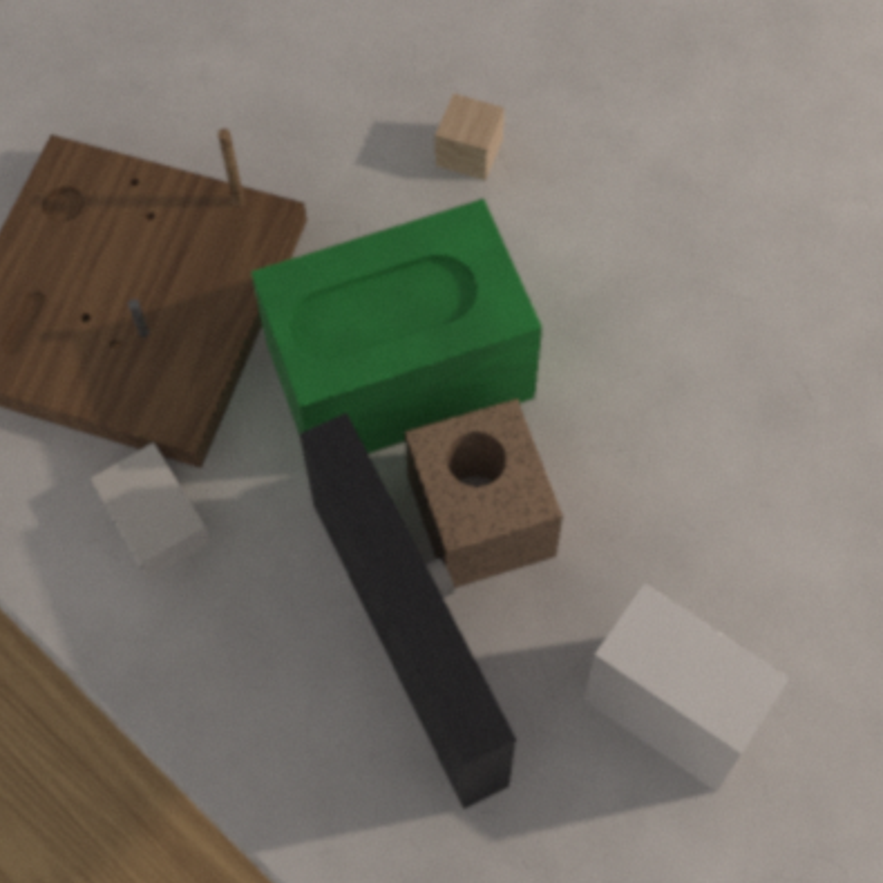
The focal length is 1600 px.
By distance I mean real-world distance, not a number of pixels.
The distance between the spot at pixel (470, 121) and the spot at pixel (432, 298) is 141 mm.
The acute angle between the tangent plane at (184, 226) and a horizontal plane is 0°.
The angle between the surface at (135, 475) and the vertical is 90°.
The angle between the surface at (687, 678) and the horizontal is 0°.
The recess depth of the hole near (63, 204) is 6 mm.
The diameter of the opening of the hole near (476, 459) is 28 mm.
